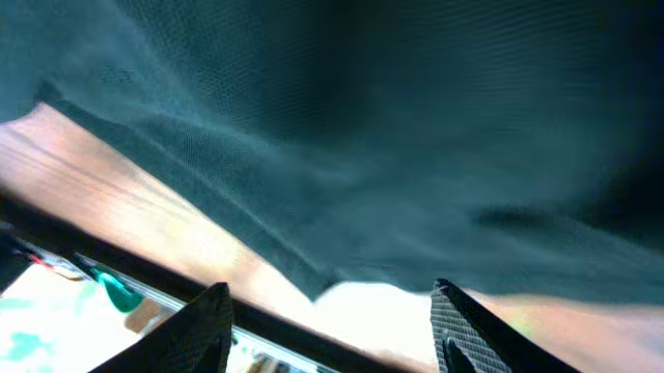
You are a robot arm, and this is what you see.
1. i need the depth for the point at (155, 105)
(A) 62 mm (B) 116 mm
B
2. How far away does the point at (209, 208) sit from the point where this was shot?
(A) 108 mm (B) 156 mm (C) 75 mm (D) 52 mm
B
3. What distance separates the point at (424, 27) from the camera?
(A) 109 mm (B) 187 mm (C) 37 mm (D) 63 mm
D
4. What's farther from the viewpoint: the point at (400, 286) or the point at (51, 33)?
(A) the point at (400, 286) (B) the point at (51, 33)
A
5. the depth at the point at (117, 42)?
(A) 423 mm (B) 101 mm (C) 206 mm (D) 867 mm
B
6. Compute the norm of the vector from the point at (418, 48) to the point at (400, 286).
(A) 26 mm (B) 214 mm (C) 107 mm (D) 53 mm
C
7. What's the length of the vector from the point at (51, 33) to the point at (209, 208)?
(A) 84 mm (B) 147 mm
A
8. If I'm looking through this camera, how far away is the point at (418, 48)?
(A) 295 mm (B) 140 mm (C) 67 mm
C
